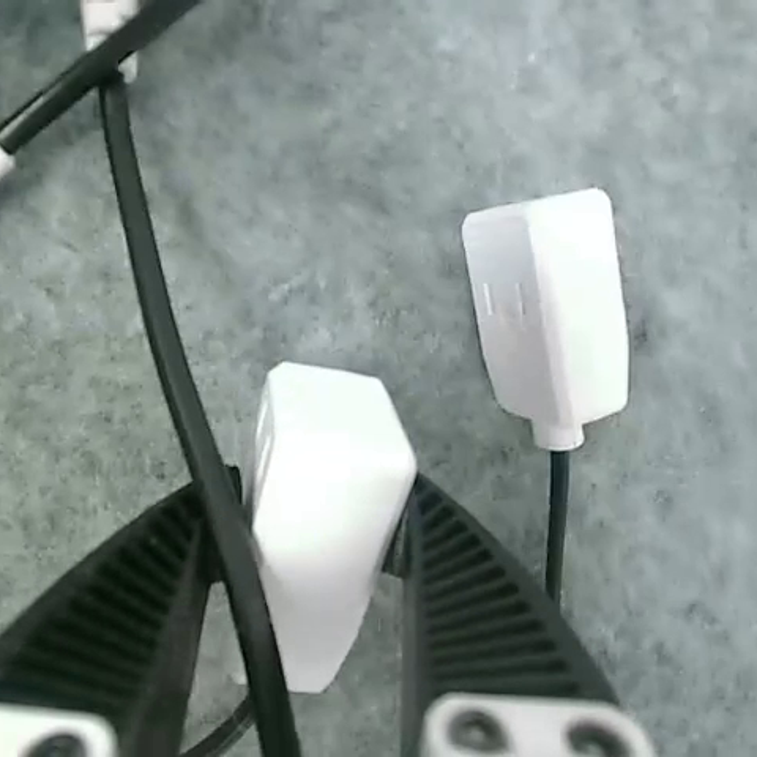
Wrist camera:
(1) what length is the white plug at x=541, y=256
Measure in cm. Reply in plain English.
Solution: The span of the white plug at x=541, y=256 along its longest direction is 5.6 cm.
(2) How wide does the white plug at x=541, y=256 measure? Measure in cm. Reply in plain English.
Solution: Edge to edge, the white plug at x=541, y=256 spans 3.2 cm.
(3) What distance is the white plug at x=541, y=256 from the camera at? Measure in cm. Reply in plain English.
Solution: The white plug at x=541, y=256 lies at roughly 14.5 cm from the camera.
